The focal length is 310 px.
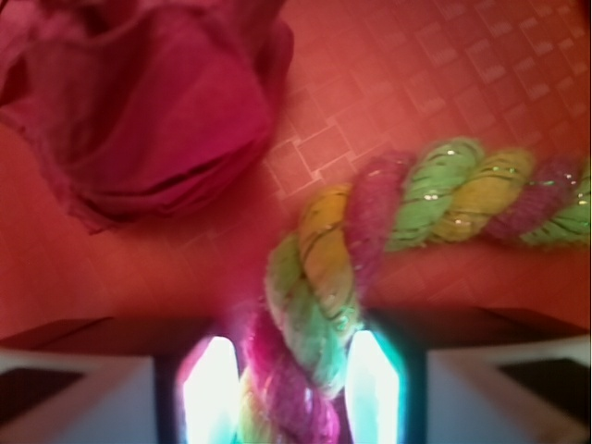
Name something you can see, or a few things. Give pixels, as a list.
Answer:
- rope [371,231]
- red cloth wad [138,102]

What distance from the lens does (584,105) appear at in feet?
0.261
